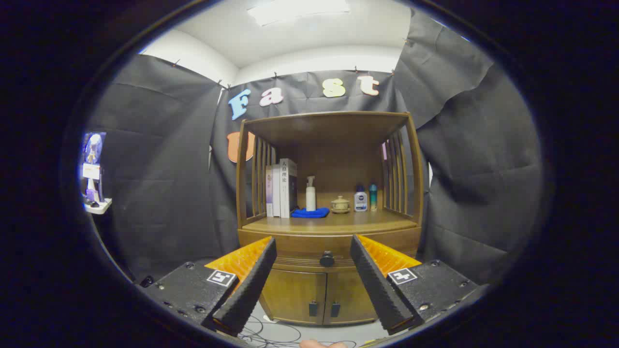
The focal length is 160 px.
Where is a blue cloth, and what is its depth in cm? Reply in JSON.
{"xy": [321, 211], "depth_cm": 61.4}
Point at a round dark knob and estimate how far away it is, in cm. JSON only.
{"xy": [327, 260], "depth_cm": 32.8}
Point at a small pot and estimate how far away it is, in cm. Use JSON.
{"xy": [340, 203], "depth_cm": 66.3}
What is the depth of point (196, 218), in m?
0.927
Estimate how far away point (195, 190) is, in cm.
96.4
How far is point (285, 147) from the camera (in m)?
0.781
